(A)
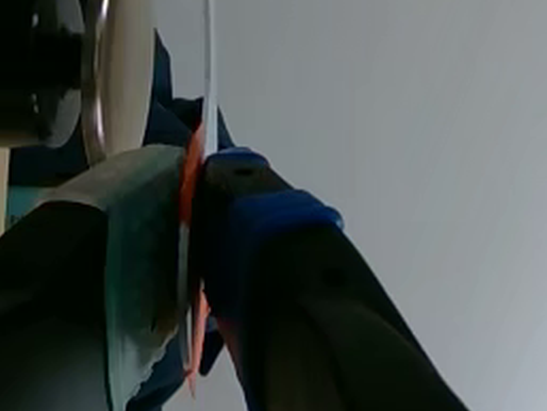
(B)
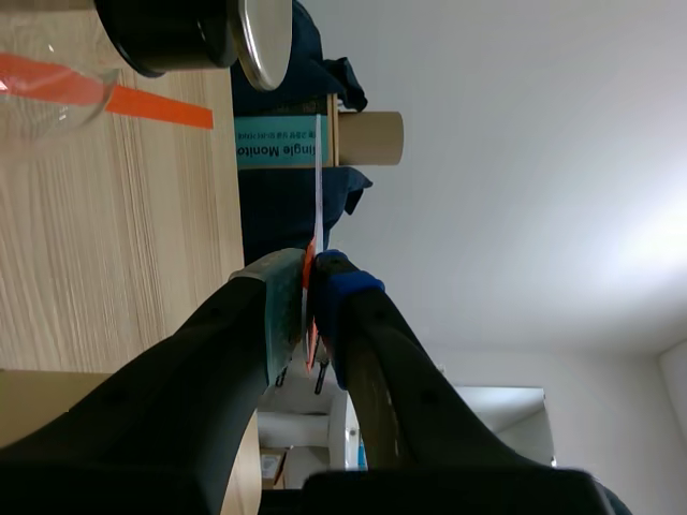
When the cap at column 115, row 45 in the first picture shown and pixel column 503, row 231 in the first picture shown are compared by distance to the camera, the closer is the cap at column 115, row 45 in the first picture shown.
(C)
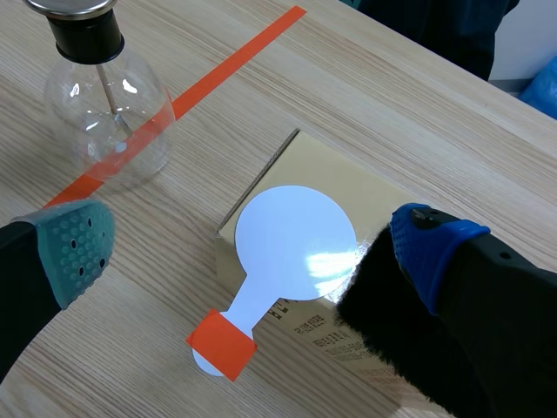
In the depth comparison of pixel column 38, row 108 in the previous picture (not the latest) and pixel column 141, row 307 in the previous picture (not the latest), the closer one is pixel column 38, row 108 in the previous picture (not the latest).
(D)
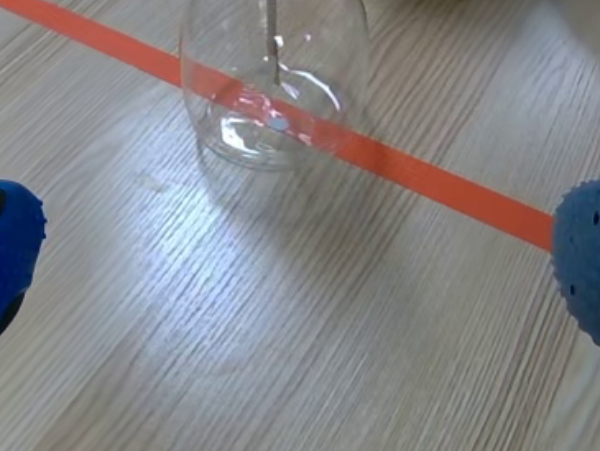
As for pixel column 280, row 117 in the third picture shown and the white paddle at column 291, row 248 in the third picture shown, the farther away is pixel column 280, row 117 in the third picture shown.
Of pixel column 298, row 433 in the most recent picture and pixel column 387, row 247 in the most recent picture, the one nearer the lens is pixel column 298, row 433 in the most recent picture.
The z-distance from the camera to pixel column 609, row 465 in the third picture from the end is 208.6 cm.
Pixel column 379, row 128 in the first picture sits 112.7 cm from the camera.
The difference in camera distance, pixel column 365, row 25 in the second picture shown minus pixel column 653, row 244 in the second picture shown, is -53.4 cm.
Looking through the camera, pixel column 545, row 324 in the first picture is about 134.6 cm away.
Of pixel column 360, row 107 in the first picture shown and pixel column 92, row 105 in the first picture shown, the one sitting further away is pixel column 360, row 107 in the first picture shown.
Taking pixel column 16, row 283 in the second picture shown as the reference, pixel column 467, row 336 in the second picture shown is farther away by 205.6 cm.
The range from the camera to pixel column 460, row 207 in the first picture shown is 120.4 cm.
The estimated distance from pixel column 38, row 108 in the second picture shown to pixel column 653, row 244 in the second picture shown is 172.4 cm.
